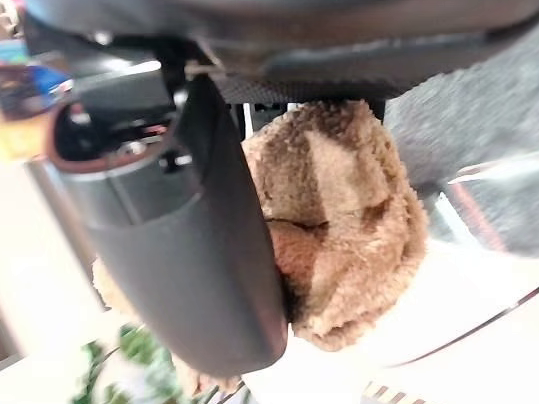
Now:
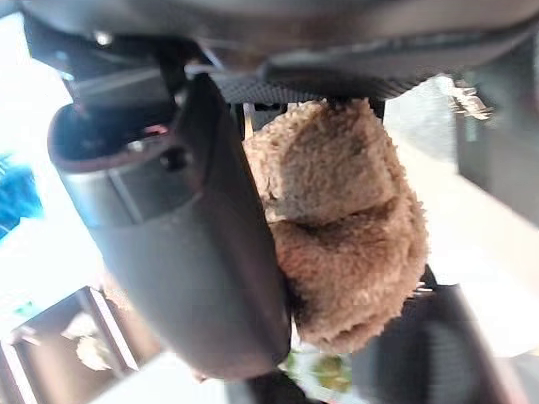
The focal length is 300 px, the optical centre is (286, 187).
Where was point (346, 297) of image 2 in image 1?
moved
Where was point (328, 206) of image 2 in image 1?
moved
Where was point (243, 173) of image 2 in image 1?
on the gripper
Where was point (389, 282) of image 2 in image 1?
moved
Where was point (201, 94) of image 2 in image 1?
on the gripper
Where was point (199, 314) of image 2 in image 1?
moved
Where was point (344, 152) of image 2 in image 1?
moved
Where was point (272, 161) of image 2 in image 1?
moved
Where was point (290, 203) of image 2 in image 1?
moved
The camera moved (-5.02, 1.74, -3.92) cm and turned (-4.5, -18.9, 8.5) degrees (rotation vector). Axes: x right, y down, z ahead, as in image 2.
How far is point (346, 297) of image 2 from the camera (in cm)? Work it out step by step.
Same point in image 1: it moved, so can't triangulate
Estimated depth ≈ 8.5 cm
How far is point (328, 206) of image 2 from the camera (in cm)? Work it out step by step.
Same point in image 1: it moved, so can't triangulate
Estimated depth ≈ 8.9 cm
